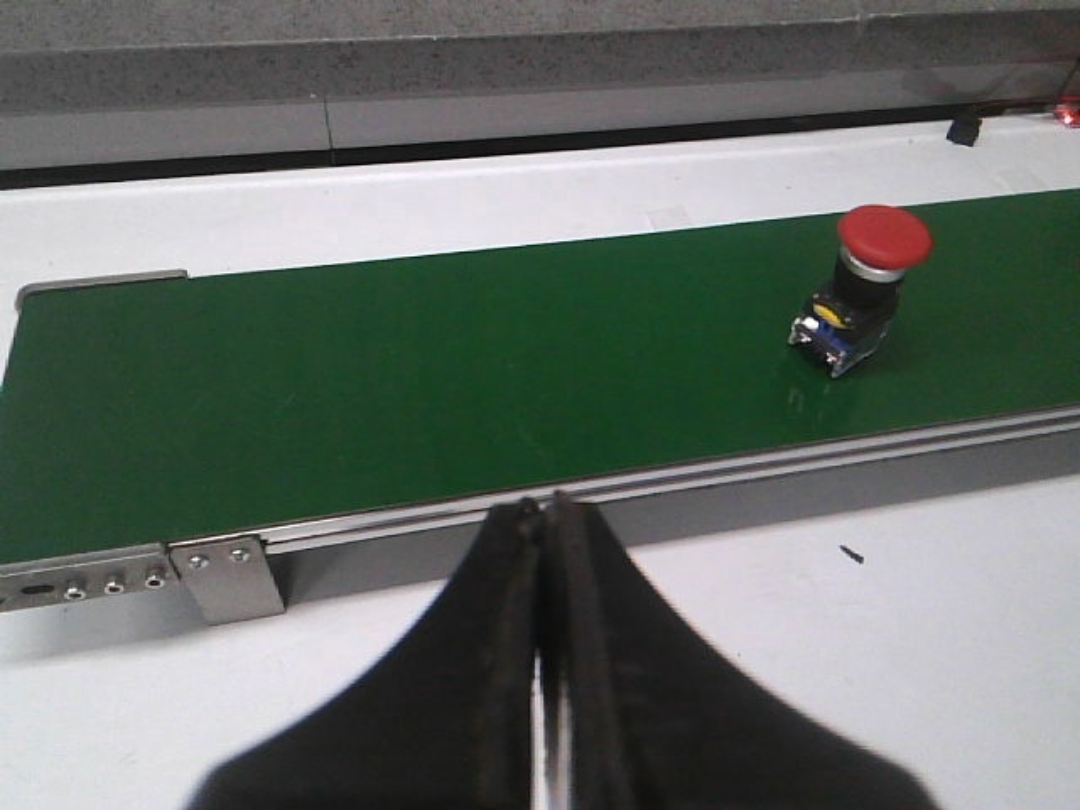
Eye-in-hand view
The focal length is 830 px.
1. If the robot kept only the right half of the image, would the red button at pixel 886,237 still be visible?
Yes
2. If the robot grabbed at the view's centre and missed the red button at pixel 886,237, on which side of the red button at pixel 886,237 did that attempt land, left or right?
Left
